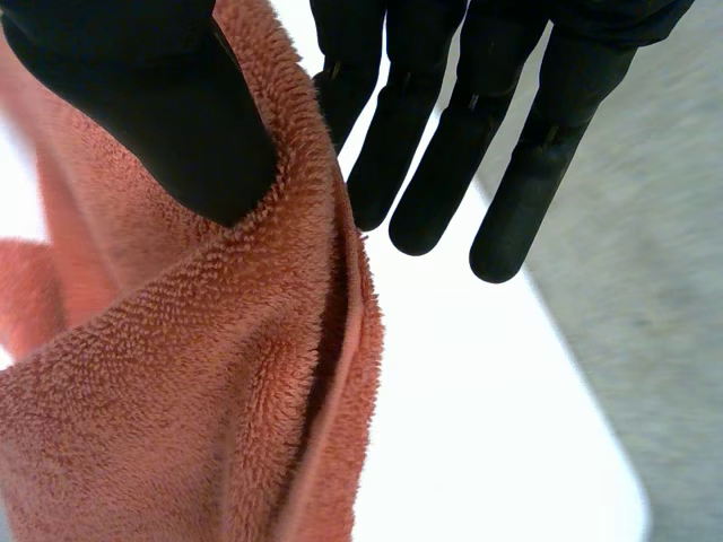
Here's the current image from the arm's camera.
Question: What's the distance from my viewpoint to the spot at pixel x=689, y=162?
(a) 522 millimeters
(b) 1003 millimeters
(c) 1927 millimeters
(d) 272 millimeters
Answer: a

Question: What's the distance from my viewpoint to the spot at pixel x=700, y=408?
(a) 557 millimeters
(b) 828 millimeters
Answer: a

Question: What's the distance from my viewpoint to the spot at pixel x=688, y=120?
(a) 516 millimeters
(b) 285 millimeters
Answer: a

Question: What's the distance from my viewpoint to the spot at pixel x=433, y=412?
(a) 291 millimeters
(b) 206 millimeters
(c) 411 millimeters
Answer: c

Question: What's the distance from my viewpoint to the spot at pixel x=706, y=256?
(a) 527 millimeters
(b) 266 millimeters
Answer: a

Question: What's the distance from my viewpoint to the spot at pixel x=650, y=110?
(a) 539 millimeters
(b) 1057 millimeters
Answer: a

